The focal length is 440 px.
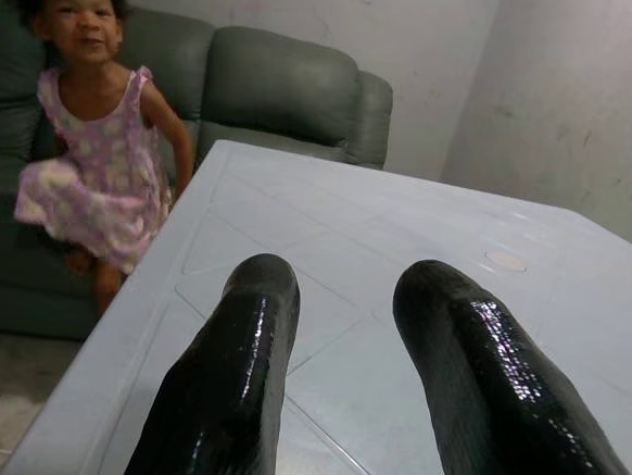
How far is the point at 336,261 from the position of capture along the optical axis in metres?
0.426

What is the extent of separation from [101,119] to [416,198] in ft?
2.169

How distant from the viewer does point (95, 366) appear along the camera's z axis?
0.226m

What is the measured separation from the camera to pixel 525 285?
0.487 metres

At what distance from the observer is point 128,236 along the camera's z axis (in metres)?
1.007

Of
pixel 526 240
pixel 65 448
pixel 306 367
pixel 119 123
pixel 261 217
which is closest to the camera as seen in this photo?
pixel 65 448

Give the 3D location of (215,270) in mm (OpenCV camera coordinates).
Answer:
(-80, 26, 353)

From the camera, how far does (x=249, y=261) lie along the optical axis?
0.322 ft

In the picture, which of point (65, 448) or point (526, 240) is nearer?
point (65, 448)

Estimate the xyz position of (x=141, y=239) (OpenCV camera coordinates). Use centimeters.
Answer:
(-40.8, 0.6, 103.6)

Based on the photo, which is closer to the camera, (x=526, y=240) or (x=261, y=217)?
(x=261, y=217)

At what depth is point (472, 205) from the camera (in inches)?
31.11

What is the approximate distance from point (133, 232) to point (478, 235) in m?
0.753

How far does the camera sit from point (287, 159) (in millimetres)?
803

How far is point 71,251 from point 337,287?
0.858 meters

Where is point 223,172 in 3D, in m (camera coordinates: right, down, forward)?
(-0.132, -0.093, 0.634)

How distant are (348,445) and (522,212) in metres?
0.728

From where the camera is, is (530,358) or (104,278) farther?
(104,278)

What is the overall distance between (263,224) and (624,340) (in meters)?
0.371

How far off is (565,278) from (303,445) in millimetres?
456

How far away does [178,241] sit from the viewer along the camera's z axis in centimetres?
38.7

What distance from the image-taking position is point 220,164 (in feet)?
2.201

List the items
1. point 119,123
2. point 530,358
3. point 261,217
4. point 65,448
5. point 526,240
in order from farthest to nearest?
point 119,123 → point 526,240 → point 261,217 → point 65,448 → point 530,358
